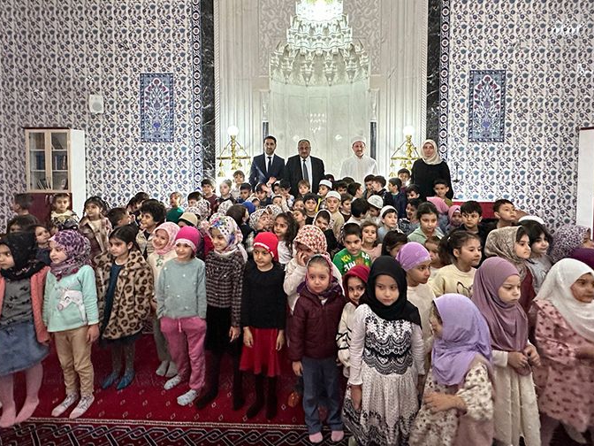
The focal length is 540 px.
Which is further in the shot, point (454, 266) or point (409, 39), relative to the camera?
point (409, 39)

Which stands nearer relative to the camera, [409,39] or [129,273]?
[129,273]

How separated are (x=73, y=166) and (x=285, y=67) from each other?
13.7 ft

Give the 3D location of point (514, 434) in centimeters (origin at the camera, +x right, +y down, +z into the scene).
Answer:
(108, 105, 261)

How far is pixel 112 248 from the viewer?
3.72 m

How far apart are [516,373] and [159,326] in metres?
2.61

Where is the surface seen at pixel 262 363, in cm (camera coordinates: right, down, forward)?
(-22, 88, 338)

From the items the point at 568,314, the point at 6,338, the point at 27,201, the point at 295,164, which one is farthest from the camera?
the point at 295,164

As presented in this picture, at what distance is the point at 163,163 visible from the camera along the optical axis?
9.78 meters

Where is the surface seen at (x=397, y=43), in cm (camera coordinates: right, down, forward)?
(179, -318, 948)

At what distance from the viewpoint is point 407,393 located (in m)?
2.65

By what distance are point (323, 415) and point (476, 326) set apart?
1.35 metres

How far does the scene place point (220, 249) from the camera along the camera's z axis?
360 cm

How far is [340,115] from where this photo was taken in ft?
33.9

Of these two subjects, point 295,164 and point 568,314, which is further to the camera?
point 295,164

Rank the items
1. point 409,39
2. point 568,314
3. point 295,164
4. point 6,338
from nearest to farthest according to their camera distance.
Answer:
point 568,314
point 6,338
point 295,164
point 409,39

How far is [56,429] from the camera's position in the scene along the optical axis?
3.28 m

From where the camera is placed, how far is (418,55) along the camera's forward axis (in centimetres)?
936

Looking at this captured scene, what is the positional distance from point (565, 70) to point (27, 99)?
9.50 m

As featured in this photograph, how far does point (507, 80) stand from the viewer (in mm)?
9187

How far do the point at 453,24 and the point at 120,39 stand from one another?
19.2 feet

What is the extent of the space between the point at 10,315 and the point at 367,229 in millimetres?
2410

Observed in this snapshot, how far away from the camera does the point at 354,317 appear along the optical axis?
8.88ft
